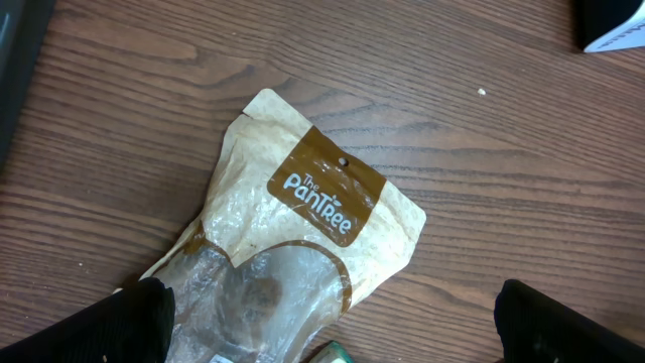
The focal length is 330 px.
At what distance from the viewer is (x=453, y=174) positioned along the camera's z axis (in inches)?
10.18

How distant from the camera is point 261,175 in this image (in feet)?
0.675

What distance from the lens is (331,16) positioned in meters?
0.240

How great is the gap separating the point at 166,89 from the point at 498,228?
27.5cm

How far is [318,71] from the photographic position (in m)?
0.241

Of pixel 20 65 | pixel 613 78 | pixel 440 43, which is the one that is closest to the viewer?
pixel 20 65

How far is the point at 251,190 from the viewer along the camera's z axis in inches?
7.99

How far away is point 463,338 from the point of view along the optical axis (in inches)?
10.45

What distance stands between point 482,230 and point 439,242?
0.038 metres

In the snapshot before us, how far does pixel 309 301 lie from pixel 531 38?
270mm

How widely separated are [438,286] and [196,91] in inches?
9.29

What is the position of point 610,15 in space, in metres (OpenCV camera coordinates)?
(0.212, -0.123, 0.240)

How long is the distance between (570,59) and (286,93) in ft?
0.780

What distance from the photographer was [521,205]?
26.8cm

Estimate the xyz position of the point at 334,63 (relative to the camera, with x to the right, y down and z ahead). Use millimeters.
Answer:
(7, -88, 242)

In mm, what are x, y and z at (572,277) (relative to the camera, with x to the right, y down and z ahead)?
(214, 82, 278)

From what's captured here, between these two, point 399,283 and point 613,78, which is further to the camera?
point 613,78

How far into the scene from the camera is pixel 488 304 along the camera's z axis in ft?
0.878

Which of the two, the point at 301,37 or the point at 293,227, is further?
the point at 301,37

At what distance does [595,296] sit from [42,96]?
456mm

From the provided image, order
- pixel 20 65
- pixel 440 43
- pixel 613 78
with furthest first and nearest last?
pixel 613 78 > pixel 440 43 > pixel 20 65

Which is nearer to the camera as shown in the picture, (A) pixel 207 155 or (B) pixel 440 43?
(A) pixel 207 155

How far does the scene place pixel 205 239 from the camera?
19.7cm
